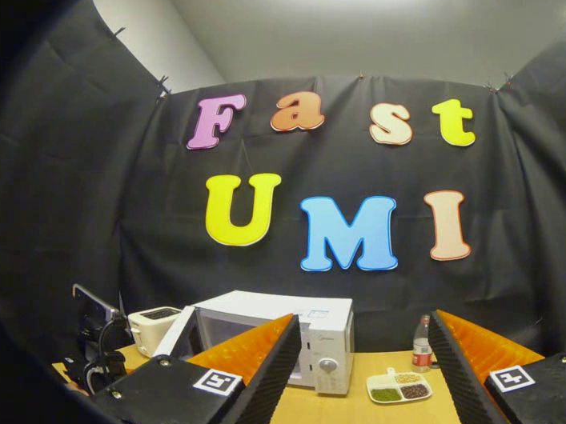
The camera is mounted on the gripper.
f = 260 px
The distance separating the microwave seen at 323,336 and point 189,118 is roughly 1.201 m.
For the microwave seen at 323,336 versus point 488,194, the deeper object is point 488,194.
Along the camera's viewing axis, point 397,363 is 0.609 m out.
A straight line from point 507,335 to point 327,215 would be 0.887 m long.
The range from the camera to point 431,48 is 1.571 m.
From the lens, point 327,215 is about 0.914 m away.
